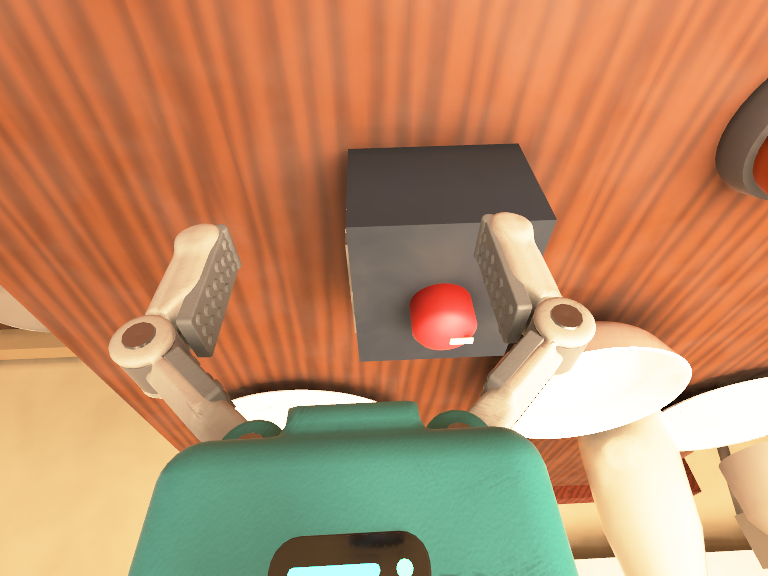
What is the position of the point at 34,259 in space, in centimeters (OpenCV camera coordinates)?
(-24.9, -2.0, 29.1)

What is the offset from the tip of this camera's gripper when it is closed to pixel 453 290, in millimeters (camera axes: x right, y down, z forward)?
(46, 16, 103)

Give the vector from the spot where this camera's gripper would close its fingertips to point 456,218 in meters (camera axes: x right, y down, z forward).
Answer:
(0.042, -0.019, 0.076)

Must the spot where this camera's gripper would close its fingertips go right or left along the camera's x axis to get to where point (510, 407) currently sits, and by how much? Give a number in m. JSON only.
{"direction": "right", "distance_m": 0.032}

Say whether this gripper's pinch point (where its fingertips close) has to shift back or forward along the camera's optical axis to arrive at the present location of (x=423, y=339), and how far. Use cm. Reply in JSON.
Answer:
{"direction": "forward", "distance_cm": 10.4}

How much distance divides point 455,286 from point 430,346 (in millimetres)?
36

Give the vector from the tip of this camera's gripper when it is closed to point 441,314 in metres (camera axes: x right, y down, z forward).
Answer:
(0.038, 0.028, 0.093)

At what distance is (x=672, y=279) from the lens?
0.339 m

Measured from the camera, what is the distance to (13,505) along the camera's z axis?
1322mm

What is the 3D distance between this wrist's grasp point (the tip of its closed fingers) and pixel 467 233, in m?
0.093

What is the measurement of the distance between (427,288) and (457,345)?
0.036m

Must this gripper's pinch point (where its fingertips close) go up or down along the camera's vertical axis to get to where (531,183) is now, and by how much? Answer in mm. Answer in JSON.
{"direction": "up", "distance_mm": 40}

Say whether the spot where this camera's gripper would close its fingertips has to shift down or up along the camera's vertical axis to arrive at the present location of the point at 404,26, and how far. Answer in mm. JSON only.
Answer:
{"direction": "up", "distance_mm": 108}

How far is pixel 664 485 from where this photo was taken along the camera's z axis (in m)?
0.403

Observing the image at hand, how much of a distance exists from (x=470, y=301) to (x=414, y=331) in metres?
0.035

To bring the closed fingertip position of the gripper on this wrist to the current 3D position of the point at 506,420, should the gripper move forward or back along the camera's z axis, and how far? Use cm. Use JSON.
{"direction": "back", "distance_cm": 4.1}

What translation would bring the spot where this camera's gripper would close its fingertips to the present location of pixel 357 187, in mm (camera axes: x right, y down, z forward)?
(-6, -38, 93)

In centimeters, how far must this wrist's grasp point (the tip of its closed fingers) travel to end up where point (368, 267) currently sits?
9.3

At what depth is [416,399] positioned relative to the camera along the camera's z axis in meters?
0.484

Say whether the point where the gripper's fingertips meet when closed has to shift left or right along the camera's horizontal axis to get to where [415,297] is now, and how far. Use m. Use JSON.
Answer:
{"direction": "right", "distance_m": 0.025}
